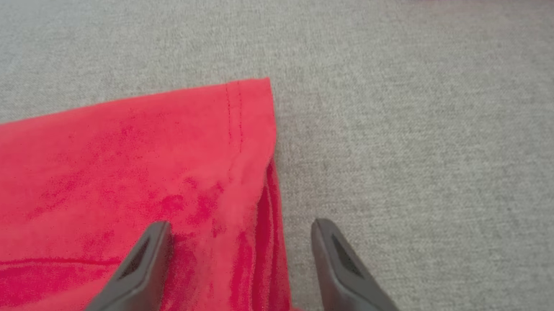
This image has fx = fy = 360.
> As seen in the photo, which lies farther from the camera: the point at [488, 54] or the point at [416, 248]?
the point at [488, 54]
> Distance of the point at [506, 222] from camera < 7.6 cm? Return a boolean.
false
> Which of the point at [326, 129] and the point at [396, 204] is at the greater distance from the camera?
the point at [326, 129]
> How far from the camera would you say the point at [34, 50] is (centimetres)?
20.4 cm
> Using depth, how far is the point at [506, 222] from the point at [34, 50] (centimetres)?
25.0 cm
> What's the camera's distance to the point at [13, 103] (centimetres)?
17.3 cm
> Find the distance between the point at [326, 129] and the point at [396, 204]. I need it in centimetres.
4.2 cm
